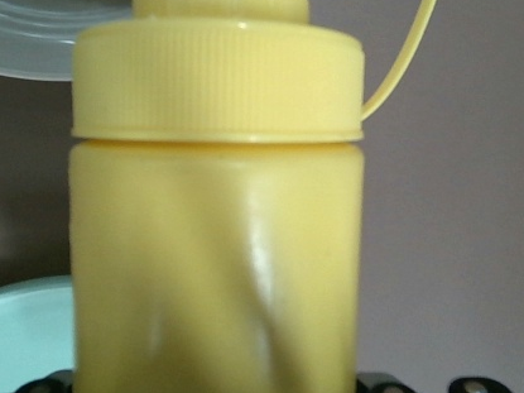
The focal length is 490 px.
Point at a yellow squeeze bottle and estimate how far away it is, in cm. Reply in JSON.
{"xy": [216, 172], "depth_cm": 7.6}
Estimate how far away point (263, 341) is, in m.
0.082
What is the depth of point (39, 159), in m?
0.218
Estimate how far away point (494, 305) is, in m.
0.388
